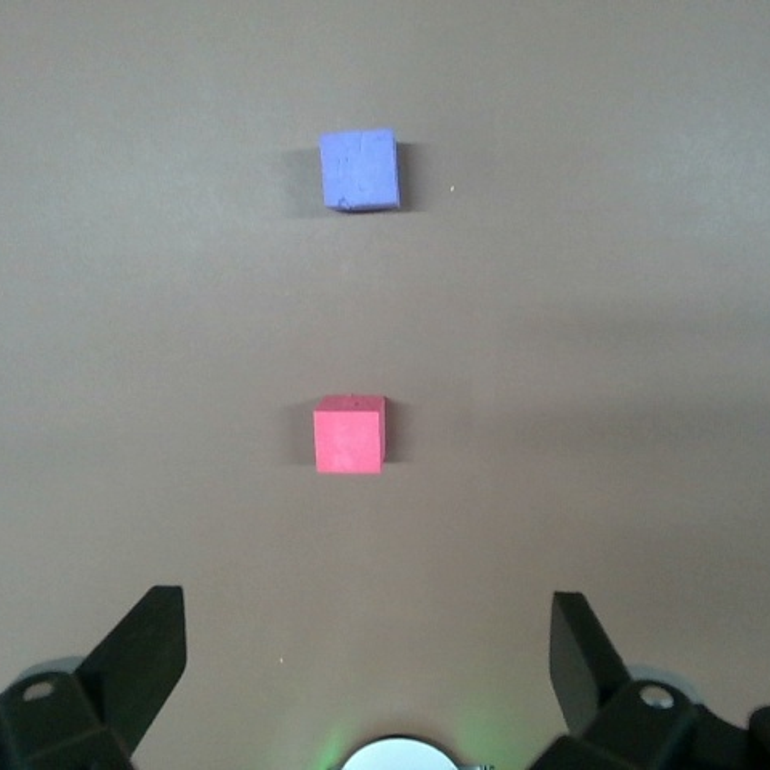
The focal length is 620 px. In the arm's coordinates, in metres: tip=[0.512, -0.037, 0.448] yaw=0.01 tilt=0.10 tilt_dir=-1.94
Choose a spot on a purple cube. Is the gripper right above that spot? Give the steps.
Purple cube: pixel (358, 169)
Where the gripper would land: (414, 371)
Offset right in the picture: about -0.042 m
Offset up in the picture: about 0.178 m
Picture right, in the arm's axes = (cos(yaw), sin(yaw)) = (cos(0.01), sin(0.01)) = (1.000, 0.010)
Picture up, in the arm's axes = (-sin(yaw), cos(yaw)) = (-0.010, 1.000)
Move = offset right * picture right + offset up * picture up = -0.042 * (1.000, 0.010) + 0.178 * (-0.010, 1.000) = (-0.044, 0.178) m
Target = tip + move = (0.512, -0.037) + (-0.044, 0.178) = (0.468, 0.141) m
Distance to move = sqrt((-0.044)^2 + 0.178^2) = 0.183 m
Lined up (within 0.02 m)? 0.183 >= 0.02, so no
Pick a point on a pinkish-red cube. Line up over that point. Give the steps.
Pinkish-red cube: pixel (348, 435)
Where the gripper would land: (414, 371)
Offset right in the picture: about -0.058 m
Offset up in the picture: about -0.049 m
Picture right, in the arm's axes = (cos(yaw), sin(yaw)) = (cos(0.01), sin(0.01)) = (1.000, 0.010)
Picture up, in the arm's axes = (-sin(yaw), cos(yaw)) = (-0.010, 1.000)
Move = offset right * picture right + offset up * picture up = -0.058 * (1.000, 0.010) + (-0.049) * (-0.010, 1.000) = (-0.058, -0.050) m
Target = tip + move = (0.512, -0.037) + (-0.058, -0.050) = (0.454, -0.087) m
Distance to move = sqrt((-0.058)^2 + (-0.050)^2) = 0.077 m
Lined up to begin with (within 0.02 m)? 0.077 >= 0.02, so no
